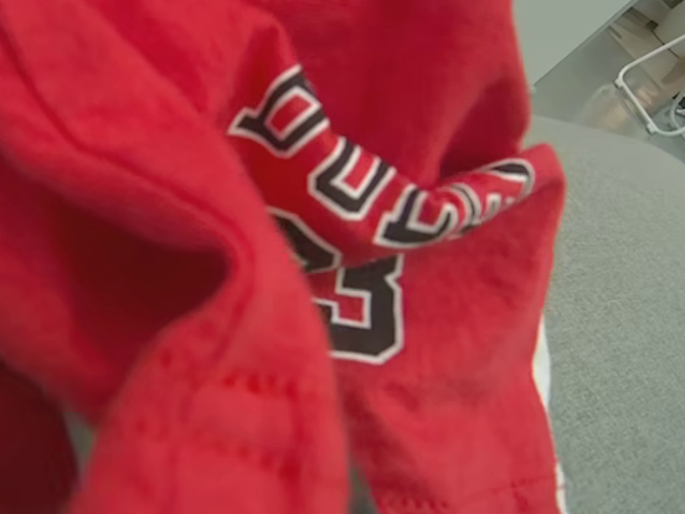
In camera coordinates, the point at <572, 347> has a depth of 30.7 cm.
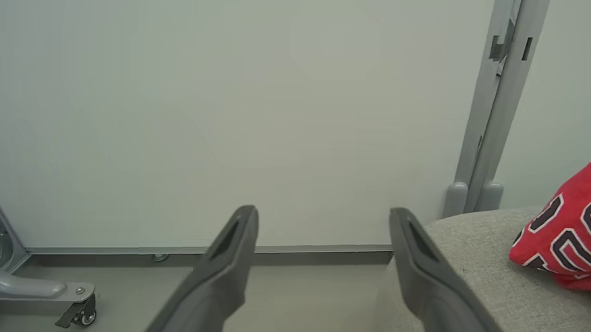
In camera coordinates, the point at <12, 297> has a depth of 63.1 cm.
